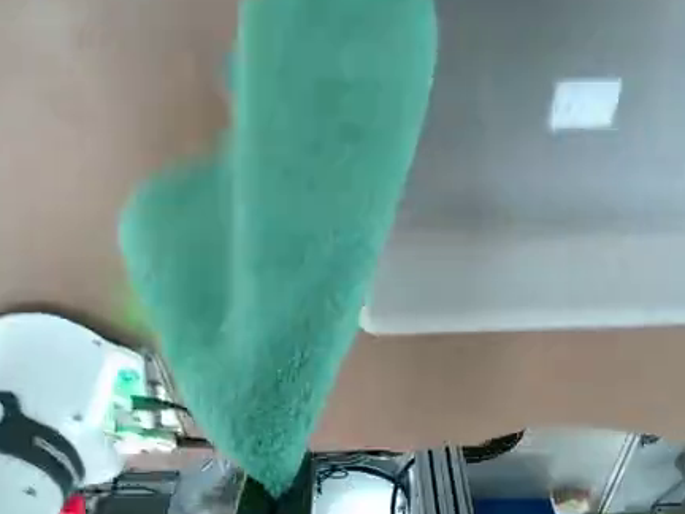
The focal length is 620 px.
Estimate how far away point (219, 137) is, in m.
0.459
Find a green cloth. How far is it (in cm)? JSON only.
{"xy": [252, 245], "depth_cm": 17.9}
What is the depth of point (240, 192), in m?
0.187
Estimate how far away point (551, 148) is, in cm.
45.3
